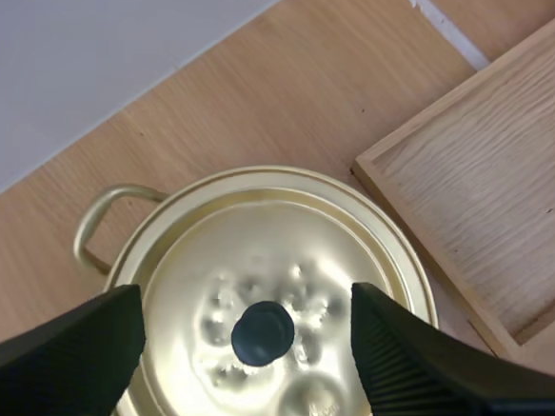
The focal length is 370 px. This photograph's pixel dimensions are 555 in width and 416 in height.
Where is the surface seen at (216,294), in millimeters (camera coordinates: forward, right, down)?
(190, -31, 44)

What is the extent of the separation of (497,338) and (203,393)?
0.566 feet

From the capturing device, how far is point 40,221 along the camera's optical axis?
0.930 feet

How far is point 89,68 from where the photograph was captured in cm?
30.3

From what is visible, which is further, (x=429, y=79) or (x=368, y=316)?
(x=429, y=79)

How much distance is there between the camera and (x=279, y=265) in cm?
19.0

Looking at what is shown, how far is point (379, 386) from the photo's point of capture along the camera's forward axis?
90 mm

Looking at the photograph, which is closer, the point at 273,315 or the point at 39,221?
the point at 273,315

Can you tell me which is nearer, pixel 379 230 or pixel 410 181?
pixel 379 230

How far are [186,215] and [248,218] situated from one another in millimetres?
33

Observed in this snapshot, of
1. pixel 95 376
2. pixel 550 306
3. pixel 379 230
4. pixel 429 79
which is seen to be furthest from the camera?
pixel 429 79

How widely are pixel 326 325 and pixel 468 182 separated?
0.15 meters

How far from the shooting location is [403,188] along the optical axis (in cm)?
25.5

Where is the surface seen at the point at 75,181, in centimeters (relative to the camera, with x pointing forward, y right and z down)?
(28.7, -15.6, -2.1)

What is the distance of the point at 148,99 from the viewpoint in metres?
0.29

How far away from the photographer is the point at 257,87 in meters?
0.29

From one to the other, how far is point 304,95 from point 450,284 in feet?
0.56

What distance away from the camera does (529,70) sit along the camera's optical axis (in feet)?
0.86

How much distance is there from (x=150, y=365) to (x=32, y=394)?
0.420ft

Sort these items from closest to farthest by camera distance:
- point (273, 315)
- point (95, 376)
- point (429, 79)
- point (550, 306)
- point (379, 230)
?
point (95, 376)
point (273, 315)
point (379, 230)
point (550, 306)
point (429, 79)

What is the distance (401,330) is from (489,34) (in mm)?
291

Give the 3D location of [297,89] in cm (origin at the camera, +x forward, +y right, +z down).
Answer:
(28.5, 1.5, -9.2)

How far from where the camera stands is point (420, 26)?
286 mm
